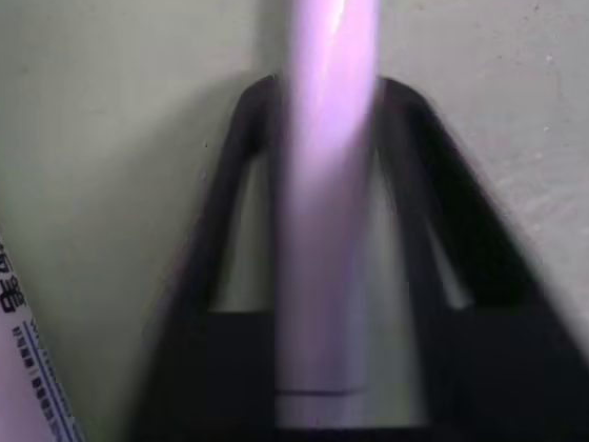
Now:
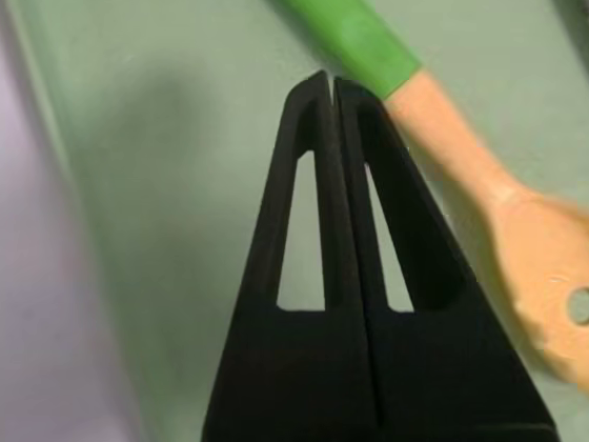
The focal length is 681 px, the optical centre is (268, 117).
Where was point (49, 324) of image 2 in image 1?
out of view
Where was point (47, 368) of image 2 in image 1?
out of view
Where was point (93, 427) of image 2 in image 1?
out of view
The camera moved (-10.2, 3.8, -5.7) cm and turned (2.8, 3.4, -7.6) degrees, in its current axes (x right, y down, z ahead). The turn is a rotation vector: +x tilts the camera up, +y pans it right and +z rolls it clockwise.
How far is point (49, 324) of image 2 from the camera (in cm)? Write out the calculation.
Same point in image 1: out of view, so can't triangulate
Depth by eye: about 17.3 cm
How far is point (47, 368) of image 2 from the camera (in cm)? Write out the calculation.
Same point in image 1: out of view, so can't triangulate
Depth by eye: about 17.2 cm
